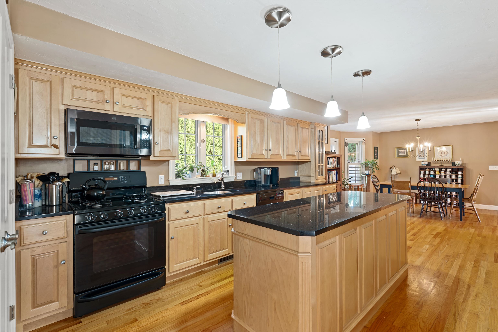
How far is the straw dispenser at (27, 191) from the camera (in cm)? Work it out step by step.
Opposite edges: (26, 178), (26, 208)
Physical span ≈ 25.3 cm
Span in the image = 208 - 178 = 30 px
Focal length ≈ 240 px
Depth = focal length · physical span / span in the image = 240 · 25.3 / 30 = 202.4 cm
